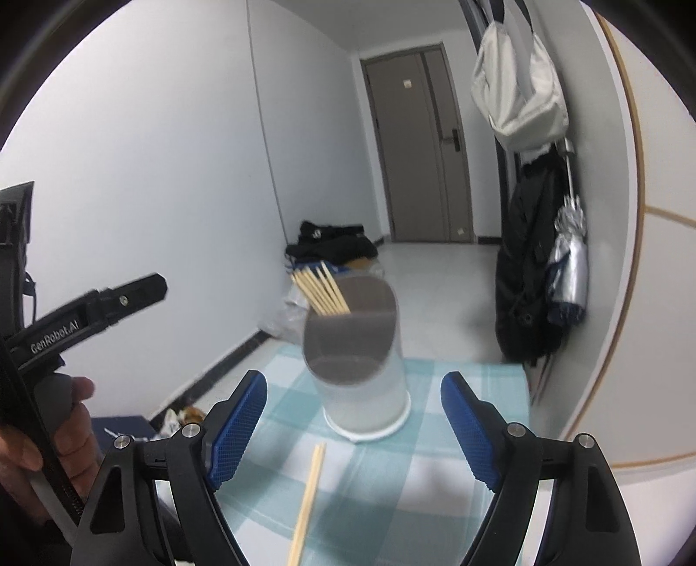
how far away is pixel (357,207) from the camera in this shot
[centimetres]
approximately 225.5 cm
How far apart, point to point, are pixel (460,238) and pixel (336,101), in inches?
approximately 67.3 in
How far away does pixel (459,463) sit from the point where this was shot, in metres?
approximately 0.246 m
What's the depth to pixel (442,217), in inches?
approximately 94.5 in
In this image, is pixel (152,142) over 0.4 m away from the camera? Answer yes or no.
yes
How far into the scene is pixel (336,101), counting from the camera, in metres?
approximately 1.786 m
